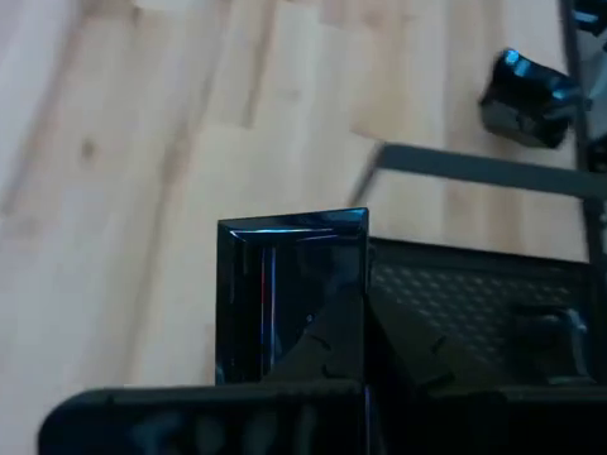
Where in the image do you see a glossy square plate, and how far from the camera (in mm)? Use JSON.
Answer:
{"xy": [292, 298], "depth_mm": 132}

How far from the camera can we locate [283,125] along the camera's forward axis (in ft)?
1.22

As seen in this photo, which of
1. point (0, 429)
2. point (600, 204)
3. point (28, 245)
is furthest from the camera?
point (600, 204)

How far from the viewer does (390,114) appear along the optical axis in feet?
1.27

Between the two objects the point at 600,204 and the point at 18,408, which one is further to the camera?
the point at 600,204

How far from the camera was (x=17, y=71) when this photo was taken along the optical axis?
1.192ft

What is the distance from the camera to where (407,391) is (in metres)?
0.07

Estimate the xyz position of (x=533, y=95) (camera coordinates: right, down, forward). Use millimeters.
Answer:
(218, -126, 375)

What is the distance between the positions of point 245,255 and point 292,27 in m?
0.34

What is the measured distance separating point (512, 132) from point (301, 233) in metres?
0.34

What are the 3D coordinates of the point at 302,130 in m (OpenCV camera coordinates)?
(0.000, -0.087, 0.372)

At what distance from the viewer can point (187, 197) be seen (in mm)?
341

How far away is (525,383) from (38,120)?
1.479 ft

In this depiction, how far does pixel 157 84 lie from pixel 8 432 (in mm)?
286

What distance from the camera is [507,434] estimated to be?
37mm

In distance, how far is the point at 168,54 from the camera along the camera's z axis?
38.4 cm

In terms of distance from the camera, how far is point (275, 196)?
0.35 meters

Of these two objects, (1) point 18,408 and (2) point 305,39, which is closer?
(1) point 18,408
